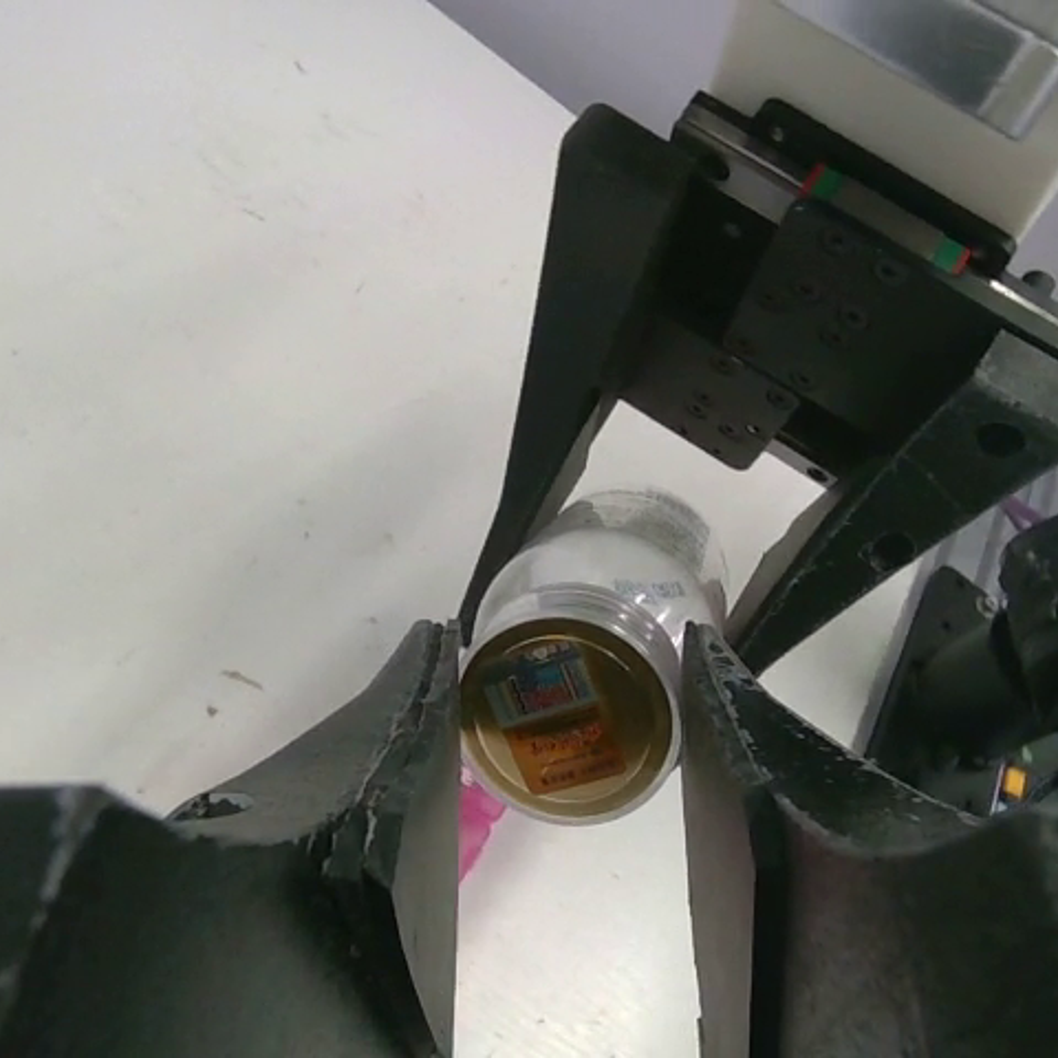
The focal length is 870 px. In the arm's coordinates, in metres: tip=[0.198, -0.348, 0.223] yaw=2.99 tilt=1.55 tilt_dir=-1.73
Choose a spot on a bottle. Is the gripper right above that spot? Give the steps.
Bottle: at (569, 684)
Spot straight below the gripper: (583, 642)
Gap right in the image ≈ -0.003 m
Gap up in the image ≈ -0.009 m
Image right, in the arm's axes = (cos(yaw), sin(yaw)) = (cos(2.99), sin(2.99)) = (-0.989, 0.151)
Image up, in the arm's axes = (-sin(yaw), cos(yaw)) = (-0.151, -0.989)
Move = gap right × image right + gap up × image up = -0.003 × (-0.989, 0.151) + (-0.009) × (-0.151, -0.989) = (0.004, 0.008) m
New position = tip + move = (0.198, -0.348) + (0.004, 0.008) = (0.202, -0.340) m
Distance to move = √(0.004² + 0.008²) = 0.009 m
Lined up (within 0.02 m)? 0.009 < 0.02, so yes
